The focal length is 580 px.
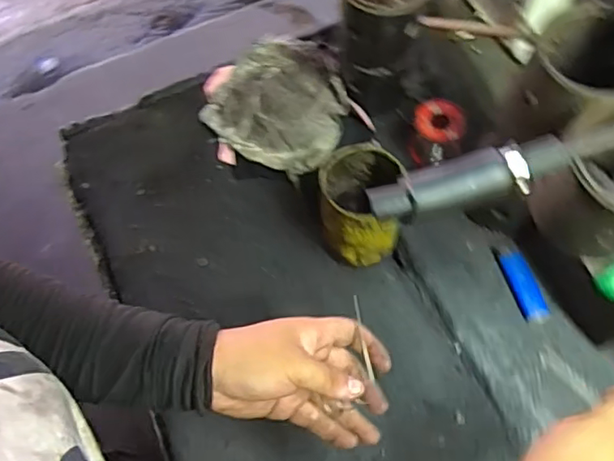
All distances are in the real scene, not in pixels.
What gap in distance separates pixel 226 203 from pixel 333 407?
0.296m

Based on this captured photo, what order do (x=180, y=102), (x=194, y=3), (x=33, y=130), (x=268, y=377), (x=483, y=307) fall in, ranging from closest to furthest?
1. (x=268, y=377)
2. (x=483, y=307)
3. (x=180, y=102)
4. (x=33, y=130)
5. (x=194, y=3)

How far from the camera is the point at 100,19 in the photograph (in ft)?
7.586

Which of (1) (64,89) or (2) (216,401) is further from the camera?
(1) (64,89)

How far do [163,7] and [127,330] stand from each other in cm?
218.5

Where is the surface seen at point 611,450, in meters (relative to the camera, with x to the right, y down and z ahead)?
(0.175, 0.126, 0.334)

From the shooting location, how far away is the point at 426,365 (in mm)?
558

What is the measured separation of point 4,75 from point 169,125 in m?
1.855

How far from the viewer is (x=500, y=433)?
522 millimetres

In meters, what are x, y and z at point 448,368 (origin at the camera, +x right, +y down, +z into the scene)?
(0.136, 0.132, 0.556)

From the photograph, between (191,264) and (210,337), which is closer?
(210,337)

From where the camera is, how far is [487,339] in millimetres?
566

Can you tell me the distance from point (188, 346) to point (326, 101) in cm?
36.0

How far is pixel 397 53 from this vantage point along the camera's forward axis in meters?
0.585

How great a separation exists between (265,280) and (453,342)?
0.200 m

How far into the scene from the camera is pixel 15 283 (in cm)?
41.1

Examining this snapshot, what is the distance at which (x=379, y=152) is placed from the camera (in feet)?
1.738

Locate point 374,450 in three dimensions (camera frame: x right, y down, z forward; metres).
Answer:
(0.061, 0.199, 0.529)

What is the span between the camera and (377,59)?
590 millimetres

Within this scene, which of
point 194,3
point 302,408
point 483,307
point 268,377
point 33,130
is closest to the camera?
point 268,377

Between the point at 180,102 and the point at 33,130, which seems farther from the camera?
the point at 33,130

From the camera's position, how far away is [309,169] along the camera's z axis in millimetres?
639

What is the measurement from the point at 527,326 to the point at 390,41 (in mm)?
307
